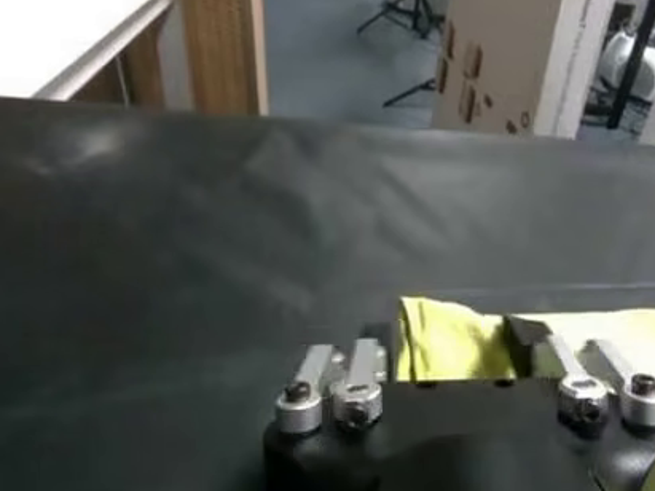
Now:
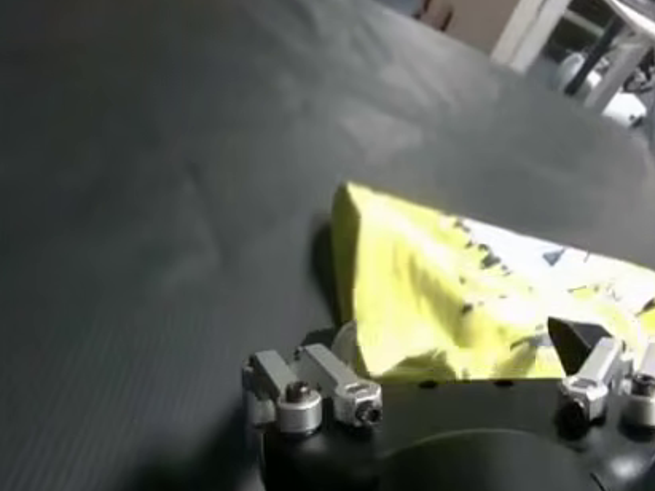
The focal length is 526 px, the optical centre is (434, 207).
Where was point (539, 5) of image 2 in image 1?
[581, 15]
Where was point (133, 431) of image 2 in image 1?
out of view
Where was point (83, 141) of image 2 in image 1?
out of view
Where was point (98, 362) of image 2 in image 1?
out of view
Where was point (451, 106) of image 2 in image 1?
[569, 279]
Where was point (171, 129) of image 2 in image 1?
out of view
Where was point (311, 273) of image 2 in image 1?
out of view
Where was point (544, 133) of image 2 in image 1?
out of view
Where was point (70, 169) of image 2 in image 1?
out of view
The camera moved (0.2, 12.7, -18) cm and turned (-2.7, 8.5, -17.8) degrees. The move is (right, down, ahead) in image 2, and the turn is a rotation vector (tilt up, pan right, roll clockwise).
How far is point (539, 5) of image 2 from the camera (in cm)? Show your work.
In image 1: (581, 15)
Lens distortion: small
With the camera's turn undone = (581, 15) rotated by (2.7, -8.5, 17.8) degrees = (556, 36)
Parallax in y = 36 - 5 = 31 px
Pixels from centre = 36 - 207 = -171 px
Depth = (focal length * move down - pixels from centre * move ahead) / parallax = (526 * 12.7 - (-171) * (-18)) / 31 = (6680.2 - 3078) / 31 = 3602.2 / 31 = 116.2 cm
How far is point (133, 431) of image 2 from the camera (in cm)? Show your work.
In image 1: out of view, so can't triangulate
Estimated depth ~ 17.2 cm
